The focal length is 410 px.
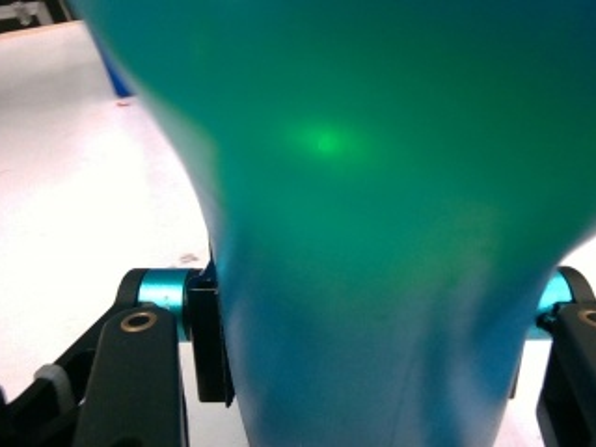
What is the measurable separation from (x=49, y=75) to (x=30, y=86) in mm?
23

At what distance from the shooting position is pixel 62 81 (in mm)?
368

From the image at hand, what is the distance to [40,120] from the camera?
0.32m

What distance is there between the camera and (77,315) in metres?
0.19

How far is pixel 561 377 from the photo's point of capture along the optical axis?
0.07m

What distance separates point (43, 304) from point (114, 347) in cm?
16.7

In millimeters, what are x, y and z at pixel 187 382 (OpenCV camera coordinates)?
(-46, 66, 168)

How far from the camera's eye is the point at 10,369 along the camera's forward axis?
174mm

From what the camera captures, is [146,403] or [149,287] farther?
[149,287]

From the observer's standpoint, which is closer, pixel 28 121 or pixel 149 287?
pixel 149 287

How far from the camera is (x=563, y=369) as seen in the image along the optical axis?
69 mm

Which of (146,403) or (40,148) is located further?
(40,148)

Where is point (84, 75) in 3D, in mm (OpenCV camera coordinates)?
(-198, -138, 374)

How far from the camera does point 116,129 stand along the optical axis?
1.008 feet

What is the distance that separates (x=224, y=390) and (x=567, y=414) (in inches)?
2.56

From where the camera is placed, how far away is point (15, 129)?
1.027 feet

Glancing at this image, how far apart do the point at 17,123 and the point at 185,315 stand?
0.32 m

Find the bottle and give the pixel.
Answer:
(390, 187)
